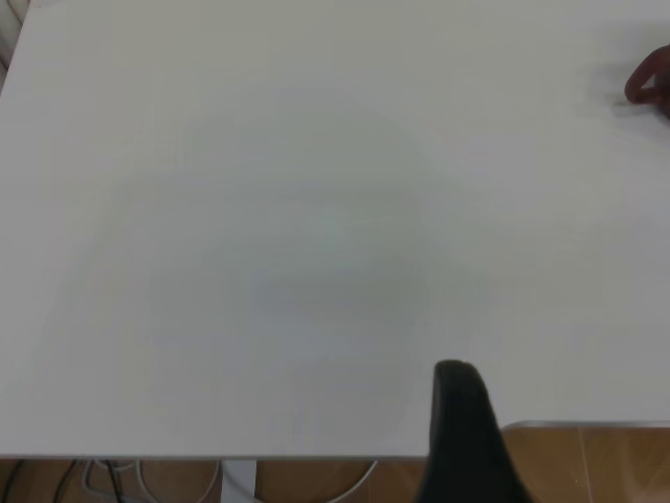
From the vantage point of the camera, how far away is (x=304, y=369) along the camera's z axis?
0.48 m

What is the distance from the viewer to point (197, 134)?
0.57 m

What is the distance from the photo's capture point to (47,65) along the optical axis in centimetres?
61.2

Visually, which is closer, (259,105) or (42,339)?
(42,339)

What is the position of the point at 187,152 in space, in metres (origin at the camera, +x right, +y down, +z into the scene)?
(-0.136, -0.094, 0.566)

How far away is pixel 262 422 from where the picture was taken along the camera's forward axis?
461 mm

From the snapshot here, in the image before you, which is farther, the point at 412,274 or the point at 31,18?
the point at 31,18

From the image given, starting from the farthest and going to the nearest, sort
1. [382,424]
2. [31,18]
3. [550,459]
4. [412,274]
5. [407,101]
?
[550,459] > [31,18] > [407,101] > [412,274] > [382,424]

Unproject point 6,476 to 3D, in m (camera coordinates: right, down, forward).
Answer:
(-0.773, 0.501, 1.492)

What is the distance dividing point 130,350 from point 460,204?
28.8cm

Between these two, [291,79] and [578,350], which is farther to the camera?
[291,79]

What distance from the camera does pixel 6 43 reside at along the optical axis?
64.1 centimetres

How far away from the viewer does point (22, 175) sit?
557 mm

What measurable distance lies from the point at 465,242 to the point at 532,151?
110 millimetres

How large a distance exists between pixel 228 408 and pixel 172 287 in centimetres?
10.9

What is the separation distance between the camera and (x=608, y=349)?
482 millimetres

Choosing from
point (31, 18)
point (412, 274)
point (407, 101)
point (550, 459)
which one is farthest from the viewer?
point (550, 459)

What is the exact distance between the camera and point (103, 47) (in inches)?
24.42

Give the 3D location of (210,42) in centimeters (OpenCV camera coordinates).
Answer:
(-12.6, -20.9, 62.2)

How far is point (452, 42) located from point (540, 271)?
0.25m

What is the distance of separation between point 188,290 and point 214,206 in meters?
0.08

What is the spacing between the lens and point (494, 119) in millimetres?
577

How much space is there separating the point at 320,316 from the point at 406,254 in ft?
0.29
